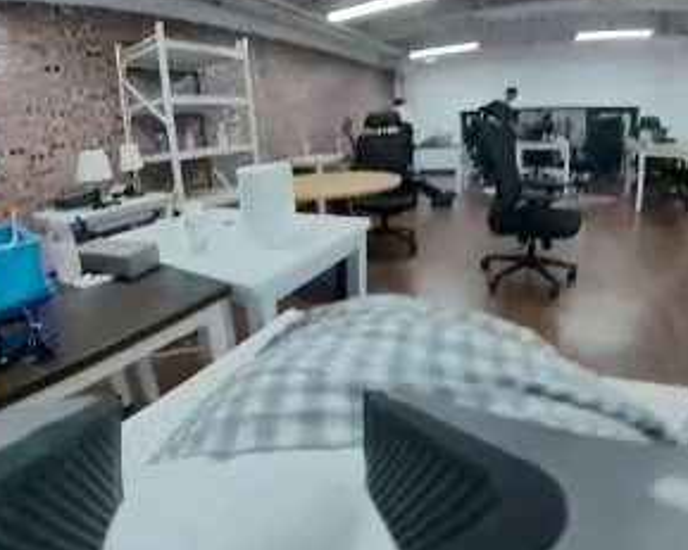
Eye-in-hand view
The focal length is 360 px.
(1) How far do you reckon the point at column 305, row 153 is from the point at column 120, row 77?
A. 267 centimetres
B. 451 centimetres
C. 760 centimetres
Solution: A
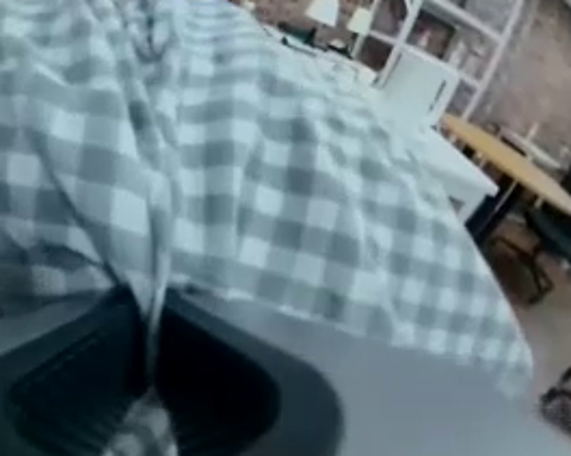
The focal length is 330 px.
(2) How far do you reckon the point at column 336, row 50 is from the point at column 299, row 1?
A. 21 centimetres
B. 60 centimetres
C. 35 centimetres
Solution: B
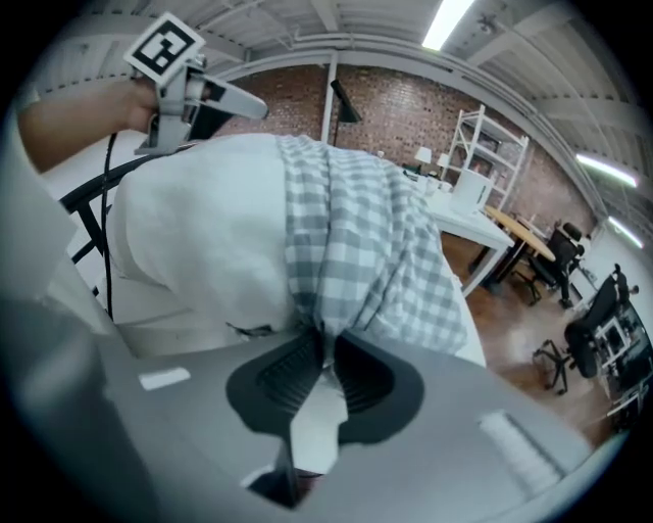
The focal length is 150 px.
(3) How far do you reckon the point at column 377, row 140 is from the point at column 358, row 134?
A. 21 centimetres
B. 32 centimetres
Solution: B
